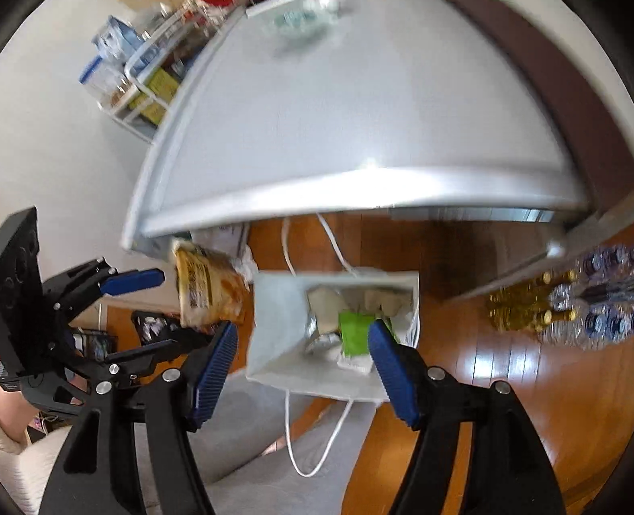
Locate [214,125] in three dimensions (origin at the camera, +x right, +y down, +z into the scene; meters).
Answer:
(-0.101, -0.135, 0.209)

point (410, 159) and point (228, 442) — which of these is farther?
point (228, 442)

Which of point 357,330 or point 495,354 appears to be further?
point 495,354

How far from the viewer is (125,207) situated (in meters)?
0.56

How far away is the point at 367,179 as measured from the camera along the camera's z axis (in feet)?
0.43

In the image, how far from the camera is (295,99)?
176mm

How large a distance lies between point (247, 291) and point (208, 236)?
0.946ft

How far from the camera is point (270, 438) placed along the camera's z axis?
1.105 ft

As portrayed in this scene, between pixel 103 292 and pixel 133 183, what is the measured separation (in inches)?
24.88

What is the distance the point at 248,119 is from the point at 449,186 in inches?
6.86

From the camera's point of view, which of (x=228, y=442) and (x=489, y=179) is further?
(x=228, y=442)

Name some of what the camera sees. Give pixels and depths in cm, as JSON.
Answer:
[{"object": "yellow snack packet", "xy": [207, 290], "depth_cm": 77.1}, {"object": "wooden floor", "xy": [496, 364], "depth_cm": 60.8}, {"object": "grey worktop", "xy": [356, 115], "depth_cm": 15.0}, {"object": "green wrapper", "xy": [353, 330], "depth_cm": 45.4}, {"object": "white paper bag", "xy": [275, 316], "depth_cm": 40.4}]

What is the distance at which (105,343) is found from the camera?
1.23 metres

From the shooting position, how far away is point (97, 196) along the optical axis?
1.532 ft

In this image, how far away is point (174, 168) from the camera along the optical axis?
0.22m

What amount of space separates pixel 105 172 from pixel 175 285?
0.45 m

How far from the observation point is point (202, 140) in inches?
8.27

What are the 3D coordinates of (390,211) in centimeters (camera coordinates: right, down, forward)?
(3.9, -2.5, 12.6)
